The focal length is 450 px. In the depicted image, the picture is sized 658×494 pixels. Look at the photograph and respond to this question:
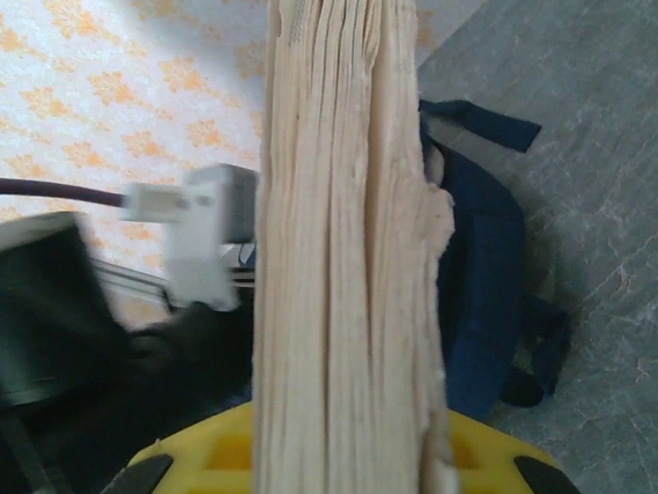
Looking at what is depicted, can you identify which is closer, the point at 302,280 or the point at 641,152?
the point at 302,280

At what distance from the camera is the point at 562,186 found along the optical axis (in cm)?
32.7

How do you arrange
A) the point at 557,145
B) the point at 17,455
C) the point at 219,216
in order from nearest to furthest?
1. the point at 17,455
2. the point at 219,216
3. the point at 557,145

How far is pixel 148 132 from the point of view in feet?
2.07

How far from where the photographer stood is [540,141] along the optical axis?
13.98 inches

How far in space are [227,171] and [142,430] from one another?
129 mm

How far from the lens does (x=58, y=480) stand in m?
0.18

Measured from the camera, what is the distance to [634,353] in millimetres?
255

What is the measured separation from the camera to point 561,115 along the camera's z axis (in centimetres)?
34.6

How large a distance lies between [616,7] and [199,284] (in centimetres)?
36.8

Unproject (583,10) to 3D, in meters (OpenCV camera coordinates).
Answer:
(0.211, -0.196, 0.360)

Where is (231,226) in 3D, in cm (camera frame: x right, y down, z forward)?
(-5.2, -1.1, 24.3)

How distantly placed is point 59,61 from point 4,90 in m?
0.10

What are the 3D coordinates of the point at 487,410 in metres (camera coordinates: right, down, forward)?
(0.098, 0.101, 0.278)

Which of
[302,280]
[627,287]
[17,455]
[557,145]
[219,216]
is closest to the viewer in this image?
[302,280]

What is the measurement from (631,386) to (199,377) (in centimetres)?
23.7

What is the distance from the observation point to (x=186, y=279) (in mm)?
251

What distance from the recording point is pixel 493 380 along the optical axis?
0.896ft

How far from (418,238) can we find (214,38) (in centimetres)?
53.2

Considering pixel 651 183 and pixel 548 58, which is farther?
pixel 548 58

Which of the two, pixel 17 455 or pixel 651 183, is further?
pixel 651 183

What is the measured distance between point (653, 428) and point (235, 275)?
244mm

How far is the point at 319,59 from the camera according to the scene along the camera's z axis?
0.06 m
